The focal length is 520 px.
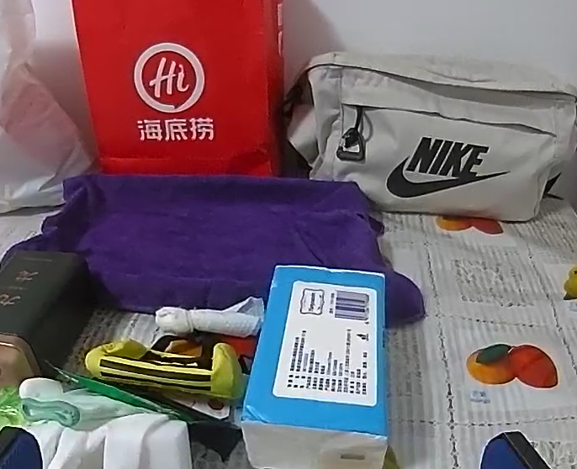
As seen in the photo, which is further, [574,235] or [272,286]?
[574,235]

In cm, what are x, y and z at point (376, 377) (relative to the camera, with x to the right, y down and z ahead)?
(5.7, 9.1, 31.9)

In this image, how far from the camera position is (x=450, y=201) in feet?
1.951

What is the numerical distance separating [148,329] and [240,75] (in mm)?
301

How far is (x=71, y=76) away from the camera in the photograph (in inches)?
27.44

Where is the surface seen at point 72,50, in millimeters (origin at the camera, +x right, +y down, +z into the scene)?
(-308, -274, 675)

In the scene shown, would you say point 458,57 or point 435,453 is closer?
point 435,453

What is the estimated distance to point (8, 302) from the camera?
37.3 cm

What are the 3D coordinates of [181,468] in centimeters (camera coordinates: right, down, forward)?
(-6.3, 13.9, 28.1)

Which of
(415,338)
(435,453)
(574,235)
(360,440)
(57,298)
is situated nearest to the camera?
(360,440)

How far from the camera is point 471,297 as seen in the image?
1.576ft

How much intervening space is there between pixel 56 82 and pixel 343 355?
24.23 inches

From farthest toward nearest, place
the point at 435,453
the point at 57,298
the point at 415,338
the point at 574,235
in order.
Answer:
the point at 574,235, the point at 415,338, the point at 57,298, the point at 435,453

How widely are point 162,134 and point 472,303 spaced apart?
403 mm

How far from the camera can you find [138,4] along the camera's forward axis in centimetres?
53.1

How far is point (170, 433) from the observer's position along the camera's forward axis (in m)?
0.284

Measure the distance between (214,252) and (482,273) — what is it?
0.925 ft

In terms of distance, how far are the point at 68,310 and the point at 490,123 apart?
1.612 ft

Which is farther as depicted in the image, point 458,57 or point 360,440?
point 458,57

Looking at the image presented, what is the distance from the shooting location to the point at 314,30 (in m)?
0.658

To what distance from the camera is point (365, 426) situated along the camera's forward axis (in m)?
0.288

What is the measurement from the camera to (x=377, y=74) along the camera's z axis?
1.872ft

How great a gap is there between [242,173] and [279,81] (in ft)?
0.412
